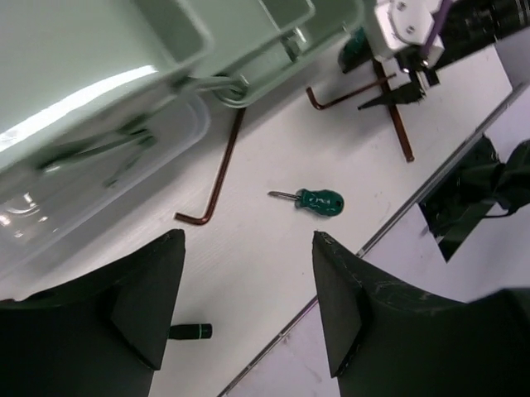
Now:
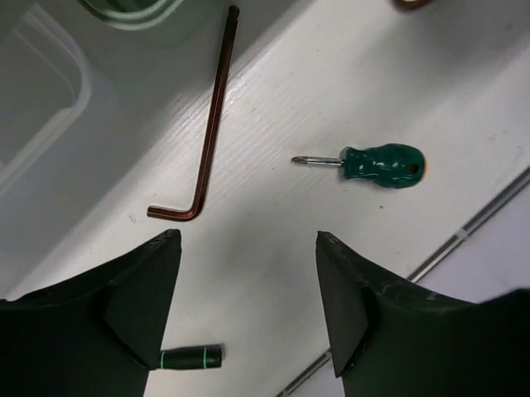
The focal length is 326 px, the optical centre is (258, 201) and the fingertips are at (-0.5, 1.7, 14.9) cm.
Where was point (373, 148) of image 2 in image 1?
[316, 191]
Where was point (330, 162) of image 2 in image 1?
[291, 197]
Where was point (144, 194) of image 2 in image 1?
[173, 204]
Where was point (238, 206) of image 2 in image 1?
[233, 219]
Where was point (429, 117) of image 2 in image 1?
[344, 178]
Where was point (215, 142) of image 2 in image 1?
[224, 175]
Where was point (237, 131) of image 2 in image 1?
[237, 171]
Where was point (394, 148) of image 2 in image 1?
[327, 192]
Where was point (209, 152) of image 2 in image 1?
[220, 181]
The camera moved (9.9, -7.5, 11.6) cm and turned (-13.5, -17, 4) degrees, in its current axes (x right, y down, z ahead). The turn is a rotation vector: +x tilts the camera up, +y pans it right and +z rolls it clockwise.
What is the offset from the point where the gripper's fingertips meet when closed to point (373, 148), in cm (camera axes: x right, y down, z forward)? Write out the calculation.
In image 1: (316, 191)
Lens distortion: small
Without the rotation = (316, 191) rotated by (13.5, 17, -4) degrees = (426, 98)
Disparity in x = 426 - 373 = 53 px
Pixels from centre = 426 - 258 = 168 px
Depth = (focal length · move right - pixels from centre · move ahead) / disparity = (326 · 9.9 - 168 · 11.6) / 53 = (3227.4 - 1948.8) / 53 = 1278.6 / 53 = 24.1 cm
Right of the camera = (x - centre x) · depth / focal length = (373 - 258) · 24.1 / 326 = 8.5 cm
Down from the camera = (y - centre y) · depth / focal length = (148 - 201) · 24.1 / 326 = -3.9 cm
From the fingertips = (right, down, depth) - fingertips = (8.5, -3.9, 24.1) - (-0.5, 1.7, 14.9) = (9.0, -5.6, 9.2) cm
Between the fingers? no
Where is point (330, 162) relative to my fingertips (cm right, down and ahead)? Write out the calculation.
In image 1: (291, 197)
Lens distortion: small
Without the rotation = (291, 197) rotated by (13.5, 17, -4) degrees = (395, 108)
Disparity in x = 395 - 330 = 65 px
Pixels from centre = 395 - 258 = 137 px
Depth = (focal length · move right - pixels from centre · move ahead) / disparity = (326 · 9.9 - 137 · 11.6) / 65 = (3227.4 - 1589.2) / 65 = 1638.2 / 65 = 25.2 cm
Right of the camera = (x - centre x) · depth / focal length = (330 - 258) · 25.2 / 326 = 5.6 cm
Down from the camera = (y - centre y) · depth / focal length = (162 - 201) · 25.2 / 326 = -3.0 cm
From the fingertips = (right, down, depth) - fingertips = (5.6, -3.0, 25.2) - (-0.5, 1.7, 14.9) = (6.1, -4.7, 10.3) cm
Between the fingers? no
